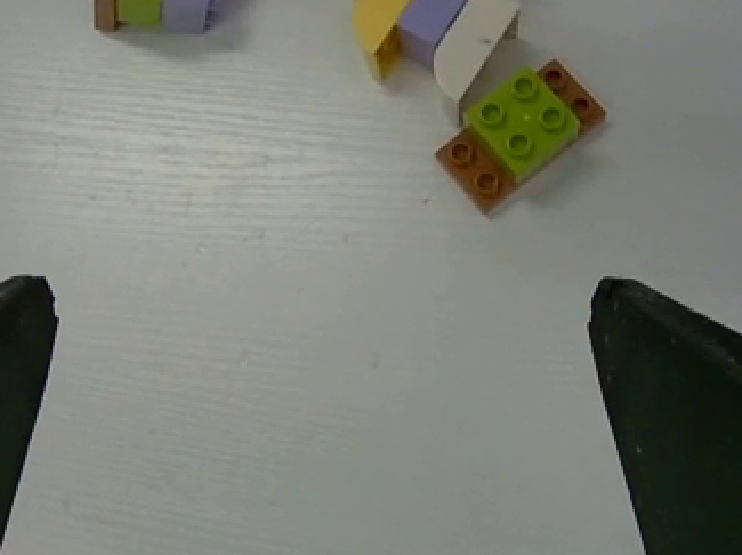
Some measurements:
Quick sanity check: is the lime green brick @ column 523, row 124 closer than 420 millimetres to the end effector tips? (yes/no)
Answer:
Yes
